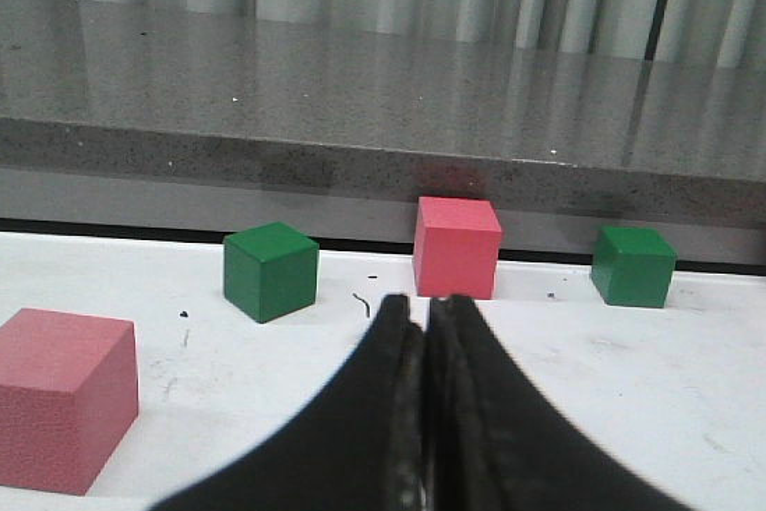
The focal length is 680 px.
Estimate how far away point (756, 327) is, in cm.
54.3
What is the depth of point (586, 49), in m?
1.200
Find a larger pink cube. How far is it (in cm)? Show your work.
Position in the image: (55, 394)
Edge pixels: (63, 312), (63, 492)
Size in pixels = 492 - 312 = 180 px
True size ≈ 8.6 cm
Depth = focal length * true size / size in pixels = 680 * 8.6 / 180 = 32.5 cm
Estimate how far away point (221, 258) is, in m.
0.547
